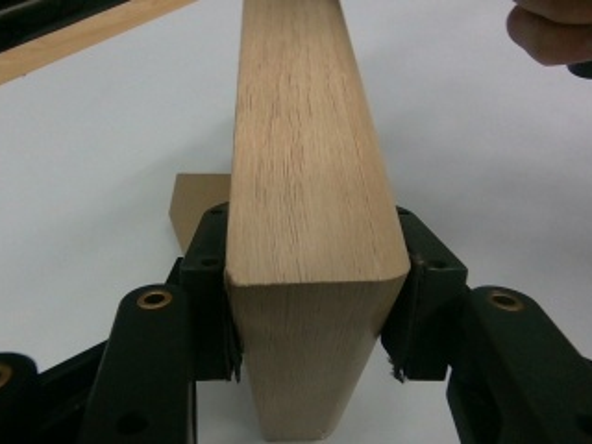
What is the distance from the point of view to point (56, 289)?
18.9 centimetres

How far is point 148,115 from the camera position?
0.896 feet

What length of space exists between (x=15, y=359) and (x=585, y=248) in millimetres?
242

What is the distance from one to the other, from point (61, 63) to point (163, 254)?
0.22m

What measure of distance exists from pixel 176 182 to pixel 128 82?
0.406ft

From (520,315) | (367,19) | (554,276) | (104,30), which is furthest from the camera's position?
(104,30)

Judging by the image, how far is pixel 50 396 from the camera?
61 mm

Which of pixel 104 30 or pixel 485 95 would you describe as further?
pixel 104 30

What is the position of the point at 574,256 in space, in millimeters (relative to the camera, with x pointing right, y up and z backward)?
(137, -17, -208)

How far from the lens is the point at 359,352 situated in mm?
82

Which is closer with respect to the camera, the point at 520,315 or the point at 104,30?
the point at 520,315

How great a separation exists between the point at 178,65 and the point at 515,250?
0.27 meters

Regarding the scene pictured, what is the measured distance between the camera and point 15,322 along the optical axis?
0.583 feet

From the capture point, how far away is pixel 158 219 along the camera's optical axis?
8.54 inches

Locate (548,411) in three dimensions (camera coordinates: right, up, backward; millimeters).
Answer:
(30, -22, -49)

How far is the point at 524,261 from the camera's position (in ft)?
0.67

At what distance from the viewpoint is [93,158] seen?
246mm
